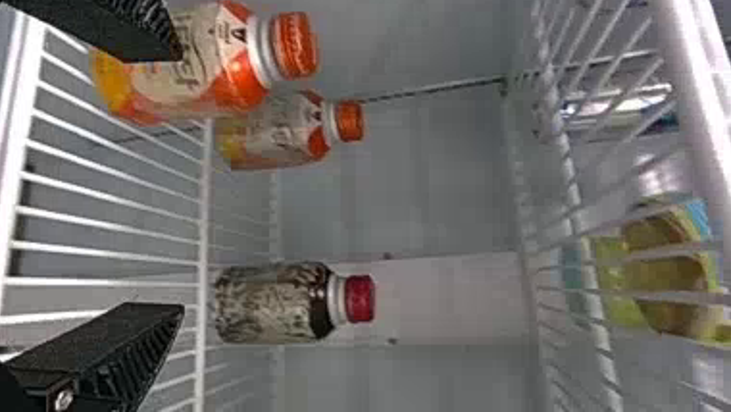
What's your best estimate of how long the dark bottle is? In mm, please. -> 124
Tell me the width of the dark bottle in the real world. In mm, please. -> 58
Depth of the dark bottle from the viewer? In mm, please. -> 317
